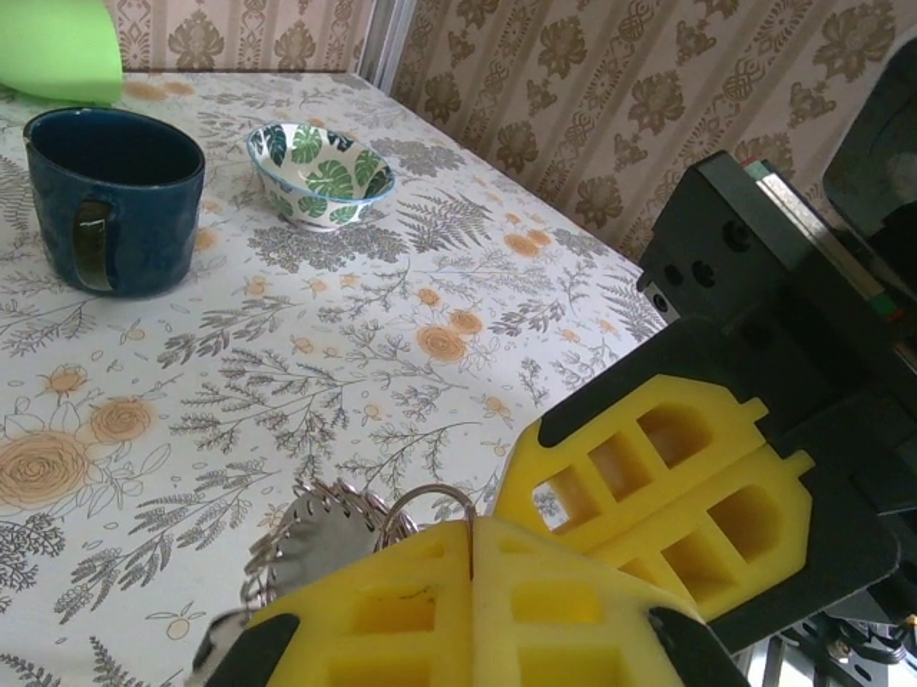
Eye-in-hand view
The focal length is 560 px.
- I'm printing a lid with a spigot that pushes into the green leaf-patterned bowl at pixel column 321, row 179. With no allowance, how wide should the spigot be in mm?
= 114
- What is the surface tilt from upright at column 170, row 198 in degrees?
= 3
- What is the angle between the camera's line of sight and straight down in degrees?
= 52
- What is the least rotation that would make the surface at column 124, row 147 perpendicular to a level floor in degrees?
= 18
